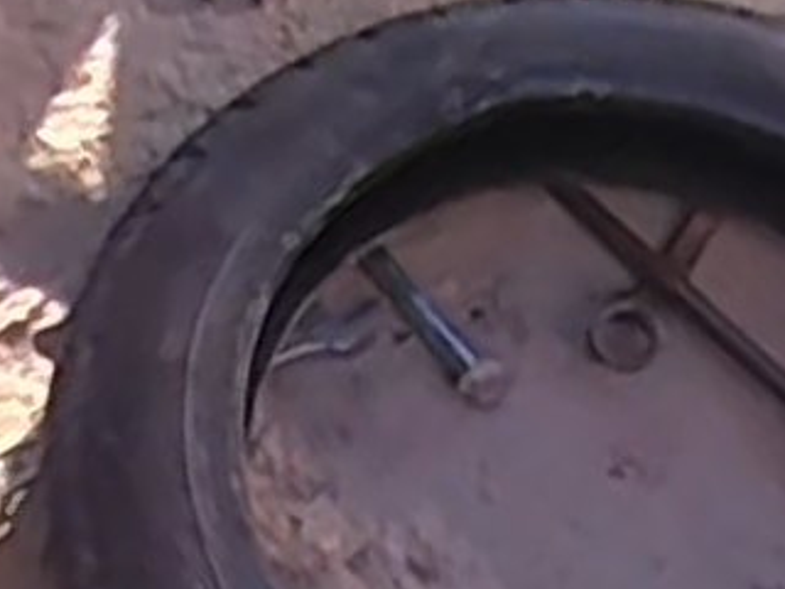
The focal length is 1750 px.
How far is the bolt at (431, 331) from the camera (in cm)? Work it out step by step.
Edge pixels: (360, 257), (500, 398)
Real span ≈ 7.2 cm
Apparent span = √((500 − 360)² + (398 − 257)²) = 199 px
Depth = focal length × real span ÷ apparent span = 1750 × 7.2 ÷ 199 = 63.3 cm
